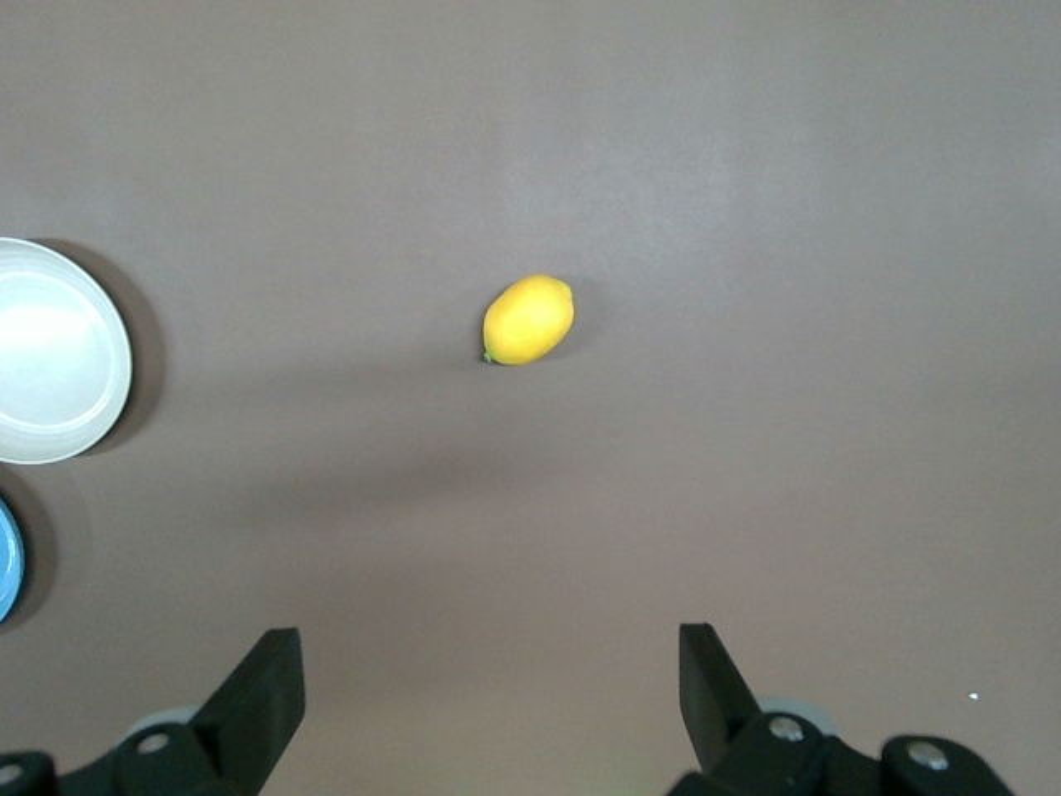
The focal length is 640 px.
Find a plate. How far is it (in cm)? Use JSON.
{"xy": [63, 339], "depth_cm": 57.7}
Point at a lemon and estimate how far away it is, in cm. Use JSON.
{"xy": [528, 319], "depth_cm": 52.7}
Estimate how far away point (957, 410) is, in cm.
59.7
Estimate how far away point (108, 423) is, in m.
0.585
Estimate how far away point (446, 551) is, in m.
0.625
